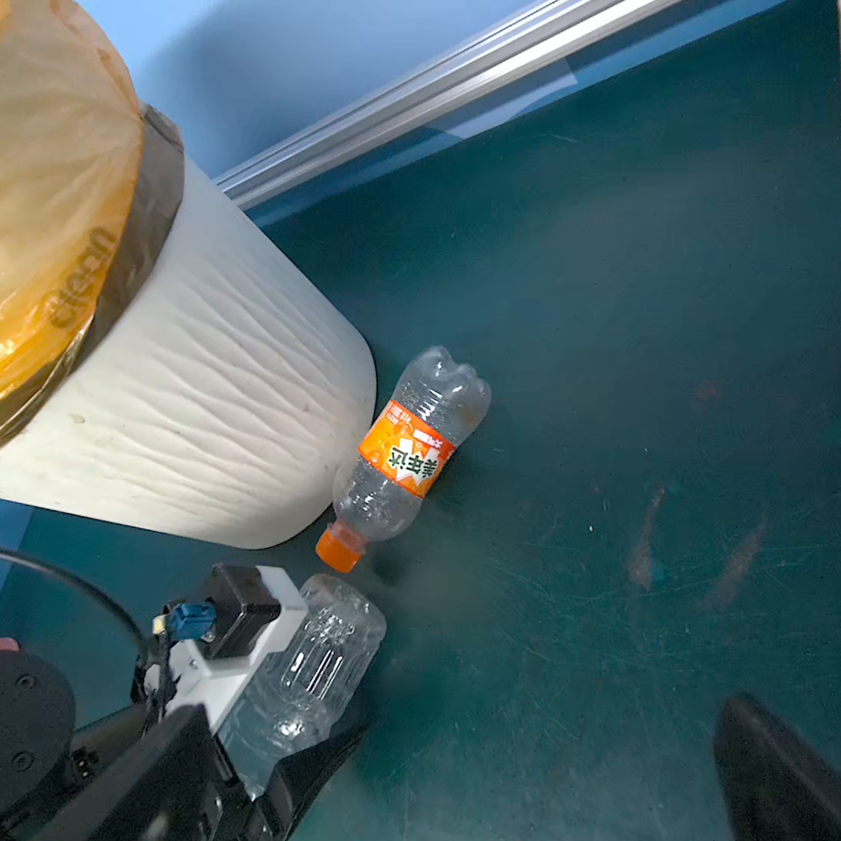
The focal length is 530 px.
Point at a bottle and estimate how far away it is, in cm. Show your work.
Pixel: (433, 413)
Opposite edges: (364, 441), (430, 486)
Size in the image = √((430 − 364)² + (486 − 441)²) = 80 px
Real size ≈ 5.5 cm
Depth = focal length × real size / size in the image = 530 × 5.5 / 80 = 36.4 cm
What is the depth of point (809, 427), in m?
0.28
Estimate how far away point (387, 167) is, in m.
0.57
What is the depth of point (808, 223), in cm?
31.7
